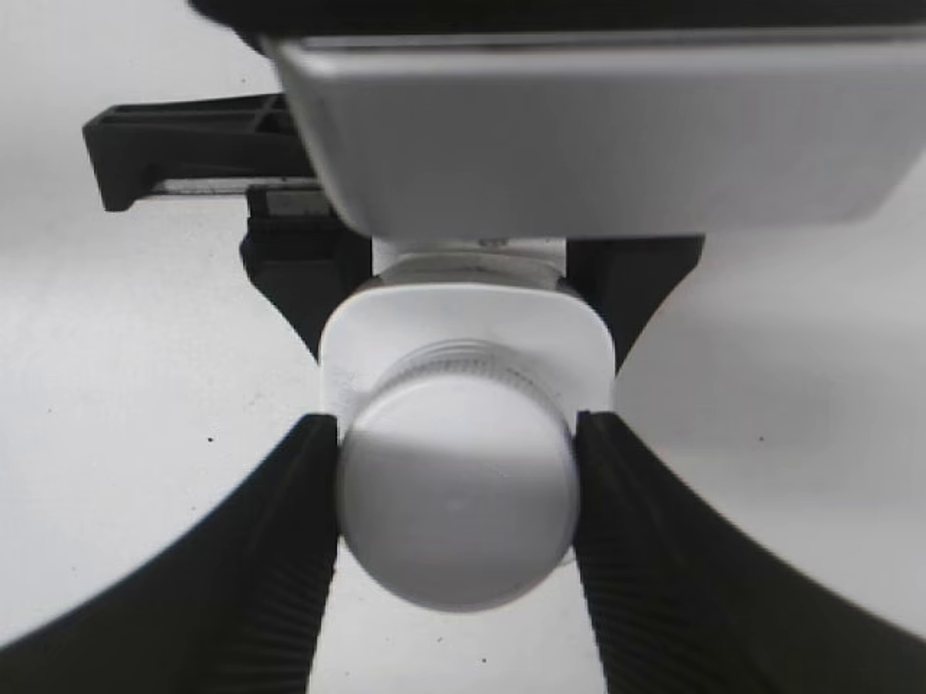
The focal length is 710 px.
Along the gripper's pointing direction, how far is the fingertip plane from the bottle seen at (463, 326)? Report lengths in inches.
0.6 inches
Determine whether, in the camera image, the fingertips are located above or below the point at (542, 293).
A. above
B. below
B
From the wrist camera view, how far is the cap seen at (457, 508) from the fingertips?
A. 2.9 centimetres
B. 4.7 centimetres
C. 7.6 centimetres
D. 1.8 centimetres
D
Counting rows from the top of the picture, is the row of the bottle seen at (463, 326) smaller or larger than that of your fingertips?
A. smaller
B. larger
A
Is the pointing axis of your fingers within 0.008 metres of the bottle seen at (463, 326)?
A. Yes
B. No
B
